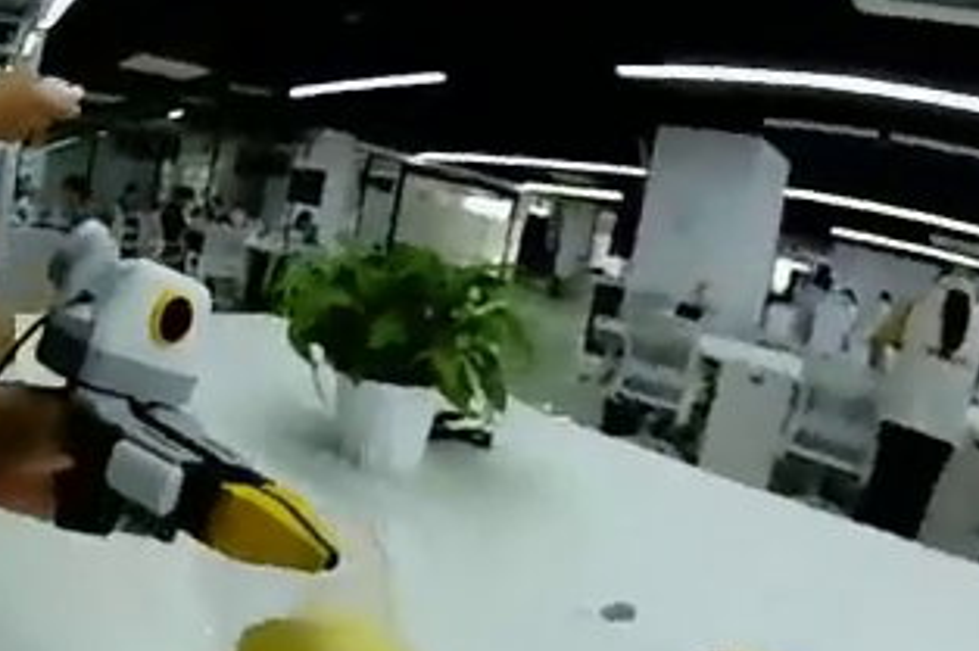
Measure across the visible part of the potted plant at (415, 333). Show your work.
Physical span ≈ 26.7 cm
Edges: (333, 374), (507, 289)
Apparent span = √((507 - 333)² + (374 - 289)²) = 194 px
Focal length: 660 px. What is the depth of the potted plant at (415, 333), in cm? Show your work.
Depth = focal length × physical span / apparent span = 660 × 26.7 / 194 = 90.8 cm
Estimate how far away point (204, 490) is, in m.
0.231
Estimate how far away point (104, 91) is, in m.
5.113
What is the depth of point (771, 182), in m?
5.332
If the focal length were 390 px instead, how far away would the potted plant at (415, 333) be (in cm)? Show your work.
Depth = focal length × physical span / apparent span = 390 × 26.7 / 194 = 53.7 cm
